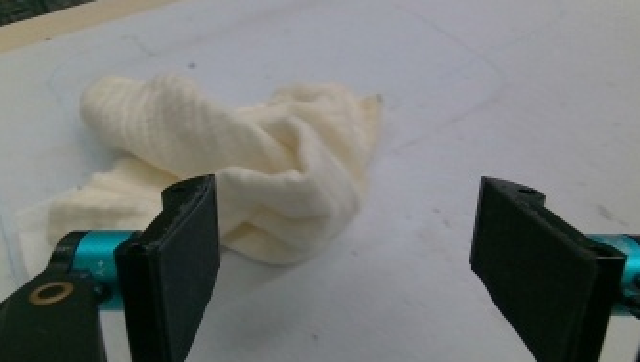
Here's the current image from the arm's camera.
Question: How distant is the surface at x=108, y=221 from the cloth @ x=234, y=175 in mm? Tell me briefly.
Answer: Around 61 mm.

Question: What's the depth of the surface at x=334, y=23 in this frame in mm? Tell me briefly.
Answer: 350 mm from the camera.

Question: Is the cloth @ x=234, y=175 or is the surface at x=428, y=102 the farther one from the camera? Tell me briefly.
Answer: The more distant is the surface at x=428, y=102.

